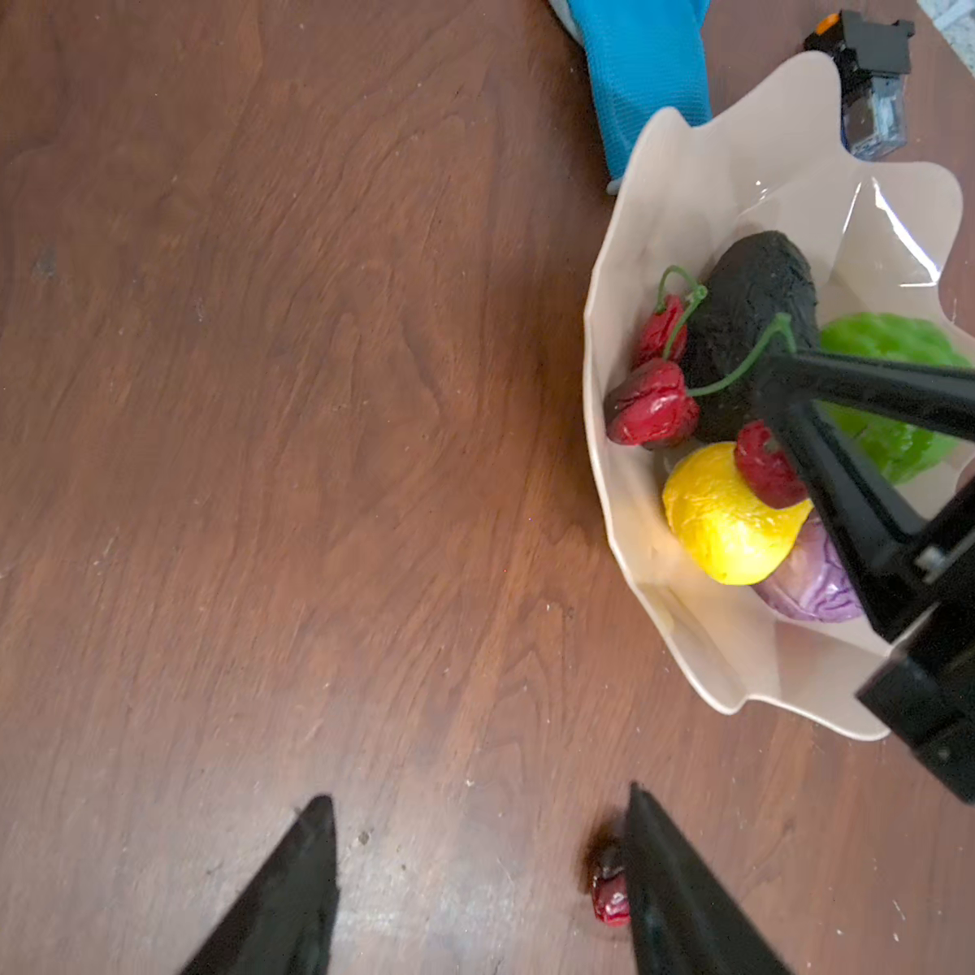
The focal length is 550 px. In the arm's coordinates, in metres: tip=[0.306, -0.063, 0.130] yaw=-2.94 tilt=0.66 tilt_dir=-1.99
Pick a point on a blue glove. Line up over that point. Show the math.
Blue glove: pixel (640, 38)
Going straight down, the gripper lands at: (344, 669)
Error right in the picture ≈ 0.125 m
Error up in the picture ≈ 0.255 m
Picture right, in the arm's axes = (cos(yaw), sin(yaw)) = (cos(-2.94), sin(-2.94)) = (-0.980, -0.200)
Picture up, in the arm's axes = (-sin(yaw), cos(yaw)) = (0.200, -0.980)
Move = error right · picture right + error up · picture up = 0.125 · (-0.980, -0.200) + 0.255 · (0.200, -0.980) = (-0.071, -0.275) m
Target = tip + move = (0.306, -0.063) + (-0.071, -0.275) = (0.235, -0.338) m
Length of the move = √((-0.071)² + (-0.275)²) = 0.284 m
Lined up before the move (within 0.02 m)? 0.284 ≥ 0.02, so no
